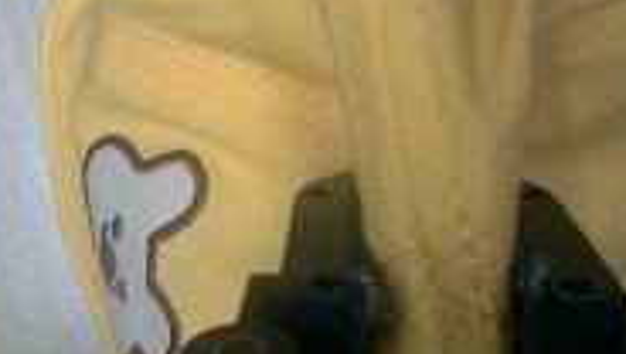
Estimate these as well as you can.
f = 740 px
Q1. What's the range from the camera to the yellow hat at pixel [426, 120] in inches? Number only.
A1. 3.1

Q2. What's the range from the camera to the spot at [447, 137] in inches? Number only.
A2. 3.1

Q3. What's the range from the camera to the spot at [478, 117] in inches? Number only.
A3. 3.1

